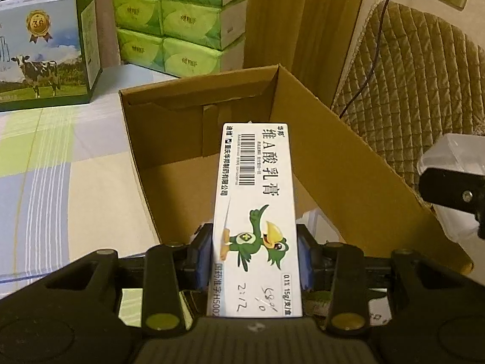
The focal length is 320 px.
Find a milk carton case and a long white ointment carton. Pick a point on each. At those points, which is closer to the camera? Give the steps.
Milk carton case: at (26, 49), depth ≈ 40.8 cm
Long white ointment carton: at (260, 189), depth ≈ 15.4 cm
Comparison: 15.4 < 40.8
Answer: long white ointment carton
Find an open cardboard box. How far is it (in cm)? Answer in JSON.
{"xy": [350, 155], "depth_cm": 33.2}
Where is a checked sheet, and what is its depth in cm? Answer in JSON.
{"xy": [31, 172], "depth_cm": 37.9}
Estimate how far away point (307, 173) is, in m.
0.418
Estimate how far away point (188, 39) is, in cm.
53.7
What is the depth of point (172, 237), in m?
0.345
